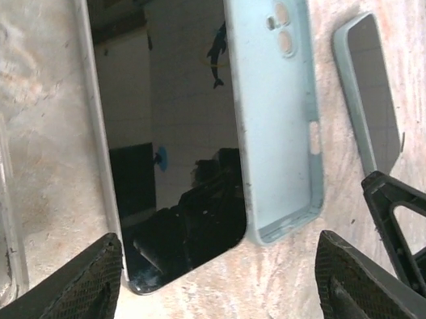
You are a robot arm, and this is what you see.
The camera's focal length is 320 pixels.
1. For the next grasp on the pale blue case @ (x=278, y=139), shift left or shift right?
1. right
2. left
1. right
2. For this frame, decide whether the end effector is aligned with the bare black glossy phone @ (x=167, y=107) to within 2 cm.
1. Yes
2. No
2. No
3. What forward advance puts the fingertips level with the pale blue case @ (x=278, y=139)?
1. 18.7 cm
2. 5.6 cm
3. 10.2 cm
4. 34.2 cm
3. 10.2 cm
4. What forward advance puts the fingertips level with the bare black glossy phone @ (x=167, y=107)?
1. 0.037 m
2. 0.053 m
2. 0.053 m
